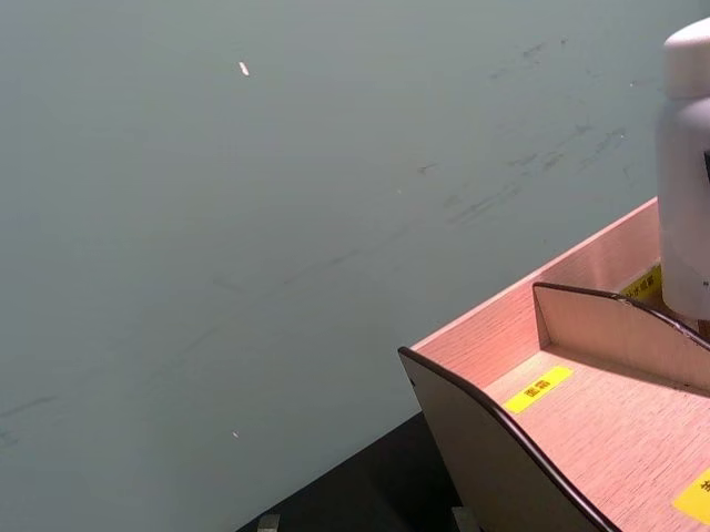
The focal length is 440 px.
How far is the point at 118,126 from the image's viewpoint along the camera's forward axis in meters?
0.321

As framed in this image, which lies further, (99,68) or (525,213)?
(525,213)

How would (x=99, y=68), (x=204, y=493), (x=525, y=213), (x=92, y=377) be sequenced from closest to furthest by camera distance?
(x=99, y=68), (x=92, y=377), (x=204, y=493), (x=525, y=213)

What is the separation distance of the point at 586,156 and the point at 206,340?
42.8 cm

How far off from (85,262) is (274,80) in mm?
204

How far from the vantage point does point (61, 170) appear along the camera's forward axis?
1.033ft

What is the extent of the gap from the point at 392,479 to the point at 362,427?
71 millimetres

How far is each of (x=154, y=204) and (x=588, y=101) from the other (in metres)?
0.436

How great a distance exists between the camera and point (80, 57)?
12.03 inches

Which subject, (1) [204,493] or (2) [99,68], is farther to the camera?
(1) [204,493]

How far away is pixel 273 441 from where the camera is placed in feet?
1.348

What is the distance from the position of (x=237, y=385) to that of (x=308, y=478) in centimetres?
12.6

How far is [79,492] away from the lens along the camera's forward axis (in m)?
0.362

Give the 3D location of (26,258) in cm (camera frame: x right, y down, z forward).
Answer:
(-24.3, 0.0, 31.8)

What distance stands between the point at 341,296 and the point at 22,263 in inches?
9.80

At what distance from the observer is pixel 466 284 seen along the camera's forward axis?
448mm

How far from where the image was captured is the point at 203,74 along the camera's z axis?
33.4 cm

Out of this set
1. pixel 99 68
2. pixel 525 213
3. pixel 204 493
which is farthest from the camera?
pixel 525 213

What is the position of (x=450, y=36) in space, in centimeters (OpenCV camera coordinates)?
(8.5, -20.2, 39.2)

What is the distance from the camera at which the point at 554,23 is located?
1.396 feet

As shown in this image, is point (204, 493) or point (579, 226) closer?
point (204, 493)

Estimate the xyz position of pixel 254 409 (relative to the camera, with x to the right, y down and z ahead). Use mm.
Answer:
(-94, 138, 399)

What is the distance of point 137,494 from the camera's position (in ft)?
1.242
